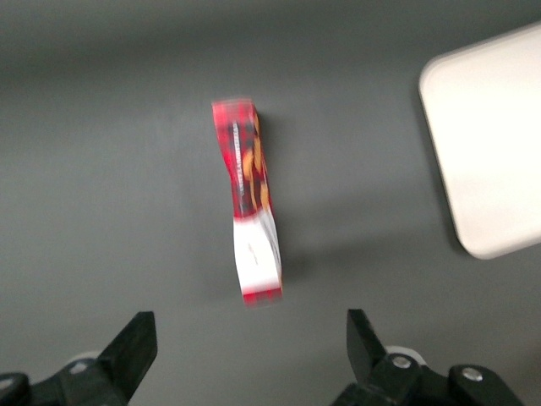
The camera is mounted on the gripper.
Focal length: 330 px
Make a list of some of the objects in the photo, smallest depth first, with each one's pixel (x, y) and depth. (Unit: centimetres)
- red snack packet: [257, 255], 34.2 cm
- white rectangular tray: [482, 101], 42.2 cm

